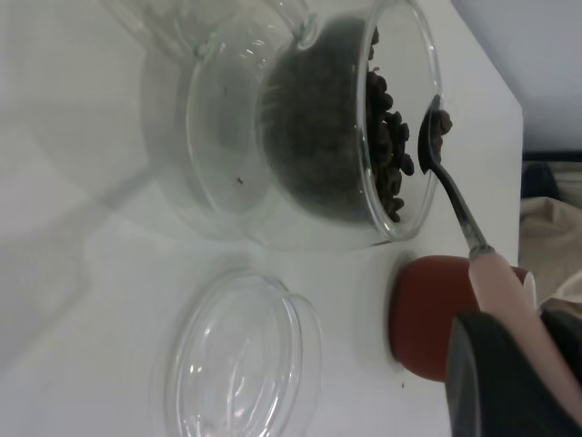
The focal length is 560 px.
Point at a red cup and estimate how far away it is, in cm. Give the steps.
Pixel: (433, 290)
Endpoints: (403, 364), (456, 257)
Size in pixels = √((456 − 403)² + (364 − 257)²) = 119 px
Physical size ≈ 8.6 cm
Distance = focal length × physical size ÷ size in pixels = 560 × 8.6 ÷ 119 = 40.5 cm
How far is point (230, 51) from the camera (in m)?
0.232
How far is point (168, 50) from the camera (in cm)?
20.5
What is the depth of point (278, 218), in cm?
27.2
